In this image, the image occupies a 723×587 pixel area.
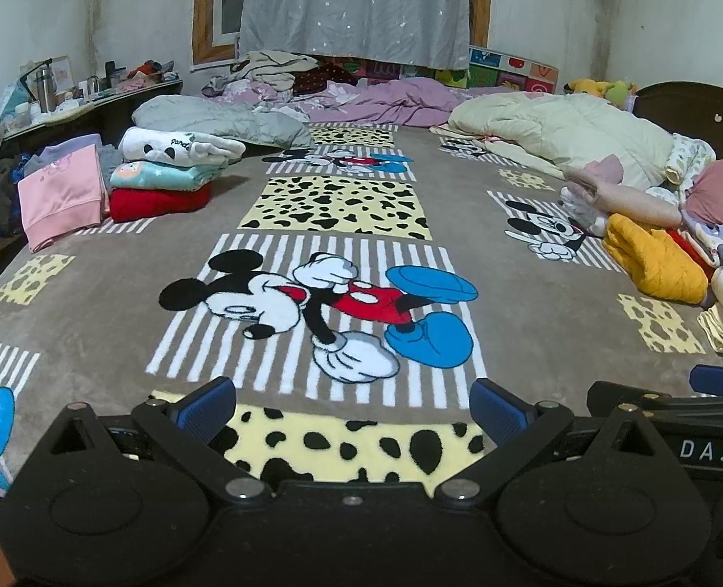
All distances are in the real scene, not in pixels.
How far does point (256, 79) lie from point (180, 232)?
3.644ft

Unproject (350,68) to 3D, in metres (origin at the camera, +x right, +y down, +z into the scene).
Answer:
(-0.049, -1.112, 1.552)

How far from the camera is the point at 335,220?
0.570m

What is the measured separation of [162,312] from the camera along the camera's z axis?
36.9 cm

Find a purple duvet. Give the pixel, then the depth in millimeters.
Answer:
[400,98], 1307 millimeters

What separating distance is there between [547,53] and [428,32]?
0.682m

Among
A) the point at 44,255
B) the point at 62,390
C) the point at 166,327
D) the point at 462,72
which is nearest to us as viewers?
the point at 62,390

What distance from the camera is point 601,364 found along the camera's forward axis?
345mm

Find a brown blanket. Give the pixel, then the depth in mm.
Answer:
(522, 294), 446 mm

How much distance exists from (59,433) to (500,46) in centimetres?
206.5

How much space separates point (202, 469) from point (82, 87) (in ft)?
6.709

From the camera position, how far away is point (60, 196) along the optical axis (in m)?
0.491

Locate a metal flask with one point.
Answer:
[44, 87]

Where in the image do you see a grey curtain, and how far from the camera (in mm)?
(351, 20), 1364 mm

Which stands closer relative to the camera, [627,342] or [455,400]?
[455,400]

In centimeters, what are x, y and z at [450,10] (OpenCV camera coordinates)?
(43.0, -134.0, 129.6)

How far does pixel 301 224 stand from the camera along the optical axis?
55.7 centimetres

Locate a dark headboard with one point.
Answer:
[684, 109]

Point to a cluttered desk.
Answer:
(106, 96)

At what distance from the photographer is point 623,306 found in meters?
0.440

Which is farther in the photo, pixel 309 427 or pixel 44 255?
pixel 44 255

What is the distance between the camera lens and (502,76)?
5.014ft

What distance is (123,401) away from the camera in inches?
10.55
